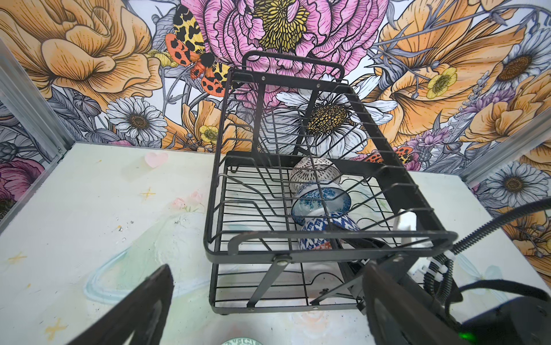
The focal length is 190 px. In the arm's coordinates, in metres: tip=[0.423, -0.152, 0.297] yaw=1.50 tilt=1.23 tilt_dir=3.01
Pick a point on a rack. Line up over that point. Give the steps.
Rack: at (267, 277)
Spot straight below the gripper: (235, 336)
Gap right in the image ≈ 0.014 m
Gap up in the image ≈ 0.023 m
Image right, in the arm's axes = (cos(yaw), sin(yaw)) = (cos(1.50), sin(1.50)) = (0.071, 0.997)
Image up, in the arm's axes = (-sin(yaw), cos(yaw)) = (-0.997, 0.071)
Move = gap right * image right + gap up * image up = 0.014 * (0.071, 0.997) + 0.023 * (-0.997, 0.071) = (-0.022, 0.016) m
Goal = tip + move = (0.423, -0.152) + (-0.022, 0.016) = (0.401, -0.136) m
Distance to move = sqrt((-0.022)^2 + 0.016^2) = 0.027 m
Lined up already (within 0.02 m)? 0.027 >= 0.02, so no
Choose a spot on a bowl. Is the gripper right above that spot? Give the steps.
Bowl: at (303, 173)
Spot straight below the gripper: (235, 336)
Gap right in the image ≈ 0.105 m
Gap up in the image ≈ 0.232 m
Image right, in the arm's axes = (cos(yaw), sin(yaw)) = (cos(1.50), sin(1.50)) = (0.071, 0.997)
Image up, in the arm's axes = (-sin(yaw), cos(yaw)) = (-0.997, 0.071)
Move = gap right * image right + gap up * image up = 0.105 * (0.071, 0.997) + 0.232 * (-0.997, 0.071) = (-0.224, 0.121) m
Goal = tip + move = (0.423, -0.152) + (-0.224, 0.121) = (0.199, -0.031) m
Distance to move = sqrt((-0.224)^2 + 0.121^2) = 0.255 m
Lined up (within 0.02 m)? 0.255 >= 0.02, so no
